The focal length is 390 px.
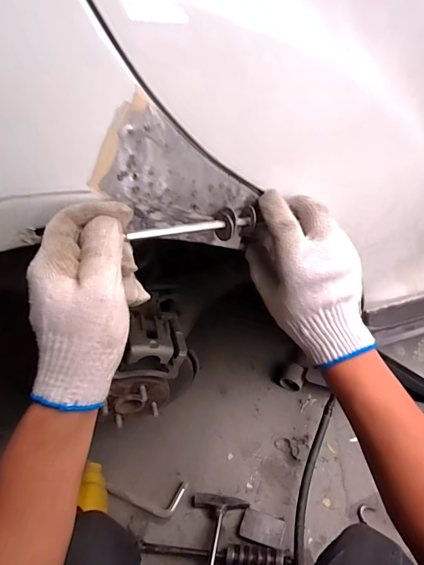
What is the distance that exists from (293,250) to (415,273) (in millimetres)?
337

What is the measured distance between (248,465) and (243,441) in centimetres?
5.9

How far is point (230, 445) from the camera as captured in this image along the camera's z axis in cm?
93.1

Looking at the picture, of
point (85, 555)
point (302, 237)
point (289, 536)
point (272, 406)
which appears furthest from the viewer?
point (272, 406)

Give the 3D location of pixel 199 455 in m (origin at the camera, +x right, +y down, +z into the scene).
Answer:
(-0.030, 0.427, 0.922)

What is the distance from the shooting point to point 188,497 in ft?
2.802

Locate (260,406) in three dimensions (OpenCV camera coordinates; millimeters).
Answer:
(129, 329, 989)

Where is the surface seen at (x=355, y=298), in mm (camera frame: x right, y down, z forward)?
(133, 15, 347)

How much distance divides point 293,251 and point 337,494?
761 millimetres

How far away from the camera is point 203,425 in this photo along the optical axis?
965mm

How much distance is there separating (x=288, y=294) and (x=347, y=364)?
82 millimetres

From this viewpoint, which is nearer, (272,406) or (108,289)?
(108,289)

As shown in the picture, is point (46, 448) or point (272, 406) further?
point (272, 406)

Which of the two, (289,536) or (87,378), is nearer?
(87,378)

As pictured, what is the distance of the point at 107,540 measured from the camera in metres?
0.568

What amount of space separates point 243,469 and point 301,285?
0.729 m

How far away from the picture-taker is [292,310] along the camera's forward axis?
1.085ft

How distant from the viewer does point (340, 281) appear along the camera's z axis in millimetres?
326

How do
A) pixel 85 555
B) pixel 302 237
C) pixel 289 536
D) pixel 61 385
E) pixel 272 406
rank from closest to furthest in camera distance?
pixel 61 385 < pixel 302 237 < pixel 85 555 < pixel 289 536 < pixel 272 406

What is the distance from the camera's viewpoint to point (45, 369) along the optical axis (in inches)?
10.36

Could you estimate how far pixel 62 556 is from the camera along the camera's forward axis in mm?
310

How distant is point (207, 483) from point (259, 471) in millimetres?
127

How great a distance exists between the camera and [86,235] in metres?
0.279
